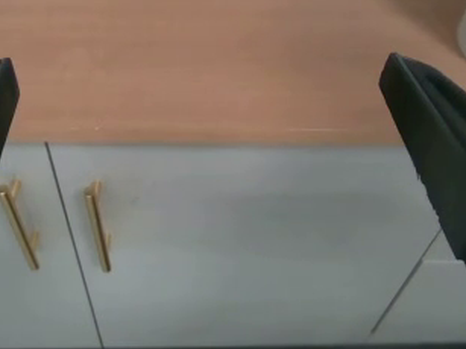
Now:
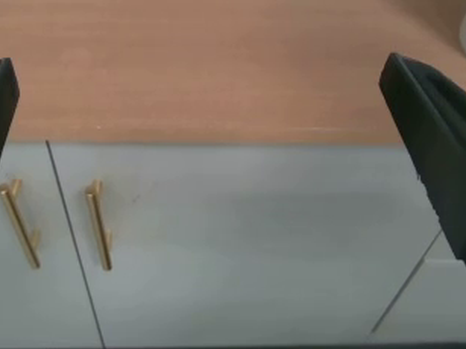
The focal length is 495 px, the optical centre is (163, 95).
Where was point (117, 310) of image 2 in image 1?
[116, 311]
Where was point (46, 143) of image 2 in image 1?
[45, 144]
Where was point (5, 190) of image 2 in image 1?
[4, 191]
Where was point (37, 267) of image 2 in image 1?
[36, 269]
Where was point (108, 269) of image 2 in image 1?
[107, 270]
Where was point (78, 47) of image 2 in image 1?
[77, 49]
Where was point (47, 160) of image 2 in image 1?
[46, 161]
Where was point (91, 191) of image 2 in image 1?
[90, 193]
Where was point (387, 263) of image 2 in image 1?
[386, 263]
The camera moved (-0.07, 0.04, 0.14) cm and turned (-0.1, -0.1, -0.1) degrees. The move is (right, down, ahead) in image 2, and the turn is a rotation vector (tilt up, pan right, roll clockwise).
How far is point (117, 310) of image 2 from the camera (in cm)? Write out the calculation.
In image 1: (116, 311)
Lens distortion: small
With the camera's turn undone = (116, 311) rotated by (0.1, 0.1, 0.1) degrees = (117, 310)
Shift in x = 117 − 117 = 0 px, too small to triangulate
Depth by eye ≈ 73.9 cm
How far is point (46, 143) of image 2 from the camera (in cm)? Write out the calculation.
In image 1: (45, 144)
Lens distortion: small
With the camera's turn undone = (45, 144) rotated by (0.1, 0.1, 0.1) degrees = (46, 143)
Shift in x = 46 − 46 = 0 px, too small to triangulate
Depth by eye ≈ 41.1 cm
